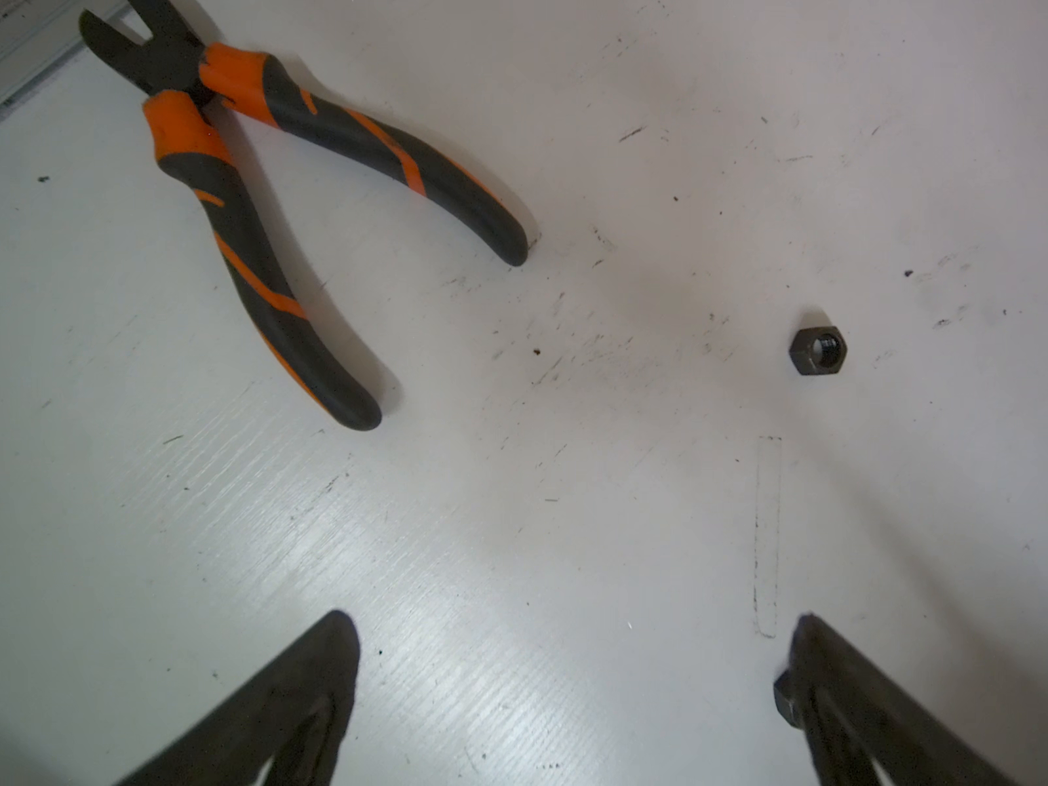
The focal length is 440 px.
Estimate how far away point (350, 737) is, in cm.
17.3
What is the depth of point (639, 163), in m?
0.192
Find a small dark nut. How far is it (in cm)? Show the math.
Location: (818, 350)
Edges: (790, 352), (846, 349)
Span in pixels = sqrt((846 - 790)^2 + (352 - 349)^2) = 56 px
True span ≈ 2.4 cm
Depth = focal length * true span / span in pixels = 440 * 2.4 / 56 = 18.9 cm
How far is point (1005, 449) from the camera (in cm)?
23.6
